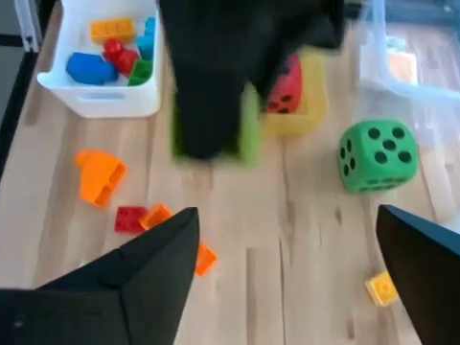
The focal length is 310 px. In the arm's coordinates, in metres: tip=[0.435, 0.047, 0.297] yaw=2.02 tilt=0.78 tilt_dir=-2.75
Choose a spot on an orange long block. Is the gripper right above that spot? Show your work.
Orange long block: pixel (104, 169)
Going straight down, the gripper lands at: (261, 285)
Offset right in the image ~ -0.198 m
Offset up in the image ~ 0.132 m
Image right, in the arm's axes = (cos(yaw), sin(yaw)) = (cos(2.02), sin(2.02)) = (-0.434, 0.901)
Image up, in the arm's axes = (-sin(yaw), cos(yaw)) = (-0.901, -0.434)
Move = offset right * image right + offset up * image up = -0.198 * (-0.434, 0.901) + 0.132 * (-0.901, -0.434) = (-0.033, -0.236) m
New position = tip + move = (0.435, 0.047) + (-0.033, -0.236) = (0.402, -0.189) m
Length of the move = sqrt((-0.033)**2 + (-0.236)**2) = 0.238 m
Lined up (within 0.02 m)? 0.238 >= 0.02, so no
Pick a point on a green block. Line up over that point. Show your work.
Green block: pixel (143, 67)
Going straight down, the gripper lands at: (261, 285)
Offset right in the image ~ -0.171 m
Offset up in the image ~ 0.282 m
Image right, in the arm's axes = (cos(yaw), sin(yaw)) = (cos(2.02), sin(2.02)) = (-0.434, 0.901)
Image up, in the arm's axes = (-sin(yaw), cos(yaw)) = (-0.901, -0.434)
Move = offset right * image right + offset up * image up = -0.171 * (-0.434, 0.901) + 0.282 * (-0.901, -0.434) = (-0.180, -0.276) m
New position = tip + move = (0.435, 0.047) + (-0.180, -0.276) = (0.255, -0.229) m
Length of the move = sqrt((-0.180)**2 + (-0.276)**2) = 0.330 m
Lined up already (within 0.02 m)? 0.330 >= 0.02, so no
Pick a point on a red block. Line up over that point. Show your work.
Red block: pixel (129, 214)
Going straight down, the gripper lands at: (261, 285)
Offset right in the image ~ -0.165 m
Offset up in the image ~ 0.079 m
Image right, in the arm's axes = (cos(yaw), sin(yaw)) = (cos(2.02), sin(2.02)) = (-0.434, 0.901)
Image up, in the arm's axes = (-sin(yaw), cos(yaw)) = (-0.901, -0.434)
Move = offset right * image right + offset up * image up = -0.165 * (-0.434, 0.901) + 0.079 * (-0.901, -0.434) = (0.000, -0.183) m
New position = tip + move = (0.435, 0.047) + (0.000, -0.183) = (0.435, -0.136) m
Length of the move = sqrt(0.000**2 + (-0.183)**2) = 0.183 m
Lined up already (within 0.02 m)? 0.183 >= 0.02, so no
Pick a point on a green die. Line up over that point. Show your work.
Green die: pixel (377, 149)
Going straight down, the gripper lands at: (261, 285)
Offset right in the image ~ 0.137 m
Offset up in the image ~ 0.151 m
Image right, in the arm's axes = (cos(yaw), sin(yaw)) = (cos(2.02), sin(2.02)) = (-0.434, 0.901)
Image up, in the arm's axes = (-sin(yaw), cos(yaw)) = (-0.901, -0.434)
Move = offset right * image right + offset up * image up = 0.137 * (-0.434, 0.901) + 0.151 * (-0.901, -0.434) = (-0.196, 0.058) m
New position = tip + move = (0.435, 0.047) + (-0.196, 0.058) = (0.239, 0.105) m
Length of the move = sqrt((-0.196)**2 + 0.058**2) = 0.204 m
Lined up already (within 0.02 m)? 0.204 >= 0.02, so no
